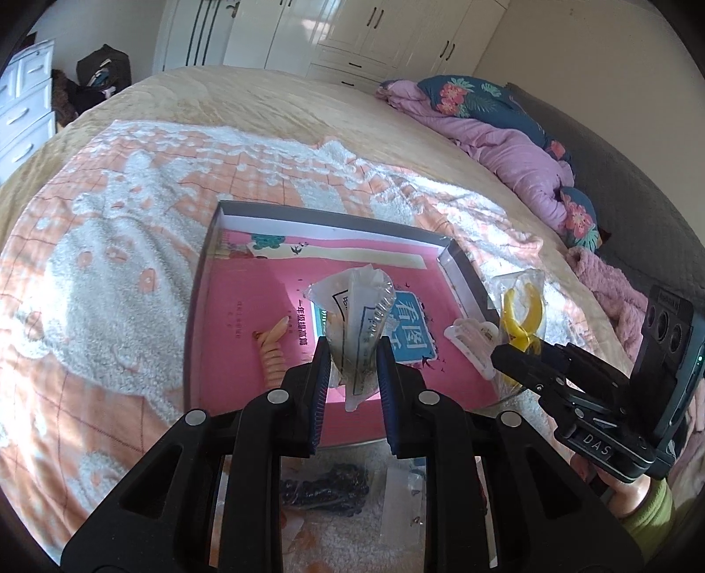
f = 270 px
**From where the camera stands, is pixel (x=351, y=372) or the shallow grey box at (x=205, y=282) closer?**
Pixel (x=351, y=372)

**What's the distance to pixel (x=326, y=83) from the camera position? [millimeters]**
1233 mm

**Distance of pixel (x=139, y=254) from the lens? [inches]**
8.1 in

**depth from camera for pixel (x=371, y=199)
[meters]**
0.421 m

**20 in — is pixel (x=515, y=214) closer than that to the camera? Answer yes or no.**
No

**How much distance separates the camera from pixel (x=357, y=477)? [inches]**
5.7 in

